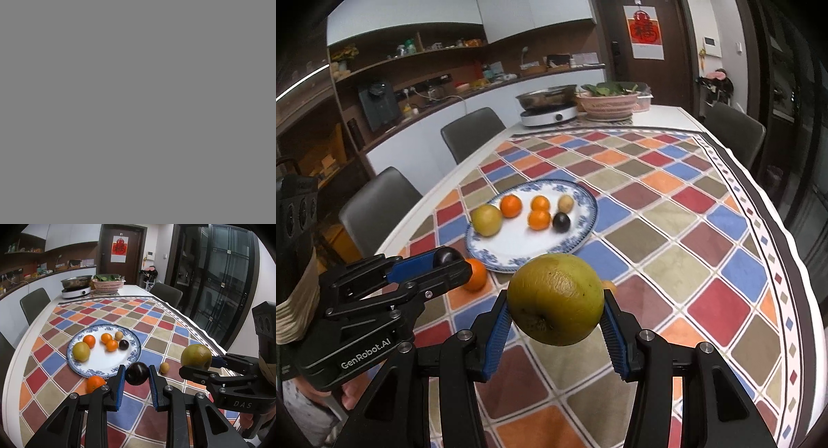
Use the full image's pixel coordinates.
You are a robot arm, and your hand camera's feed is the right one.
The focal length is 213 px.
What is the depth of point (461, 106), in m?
1.15
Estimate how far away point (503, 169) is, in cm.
53.0
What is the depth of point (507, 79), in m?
1.67
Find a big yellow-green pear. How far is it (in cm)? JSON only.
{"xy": [555, 298], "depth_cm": 8.5}
